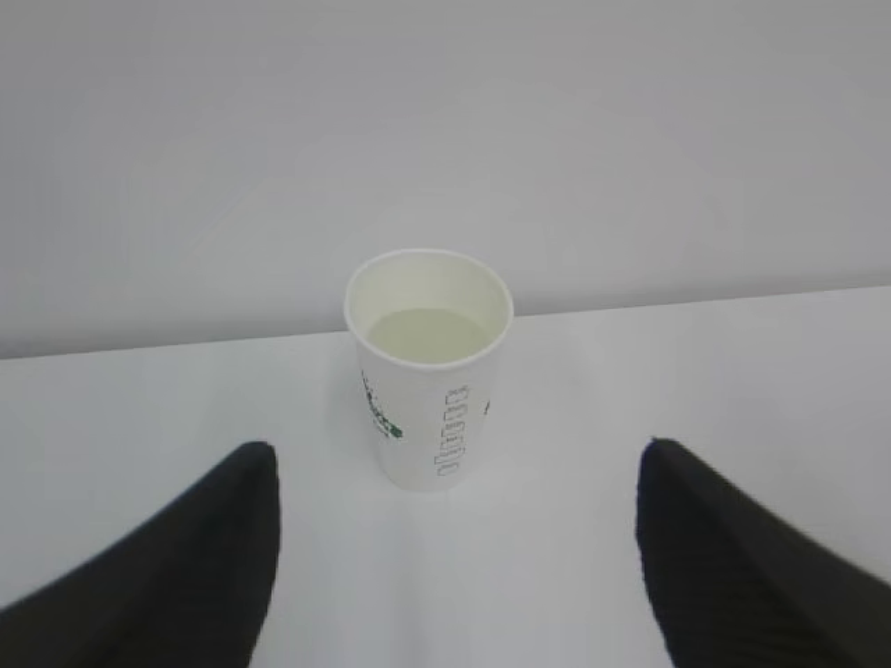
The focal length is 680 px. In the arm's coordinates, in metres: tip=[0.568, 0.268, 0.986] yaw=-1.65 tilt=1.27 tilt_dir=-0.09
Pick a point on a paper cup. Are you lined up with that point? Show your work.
Paper cup: pixel (428, 407)
Where the gripper would land if it went straight down: below the picture
Gap right in the picture: about -0.007 m
Gap up in the picture: about 0.152 m
Picture right, in the arm's axes = (cos(yaw), sin(yaw)) = (cos(-1.65), sin(-1.65)) = (-0.079, -0.997)
Picture up, in the arm's axes = (-sin(yaw), cos(yaw)) = (0.997, -0.079)
Move = gap right * picture right + gap up * picture up = -0.007 * (-0.079, -0.997) + 0.152 * (0.997, -0.079) = (0.152, -0.005) m
Target = tip + move = (0.568, 0.268) + (0.152, -0.005) = (0.720, 0.263) m
Length of the move = sqrt(0.152^2 + (-0.005)^2) = 0.152 m
Lined up (within 0.02 m)? 0.152 >= 0.02, so no
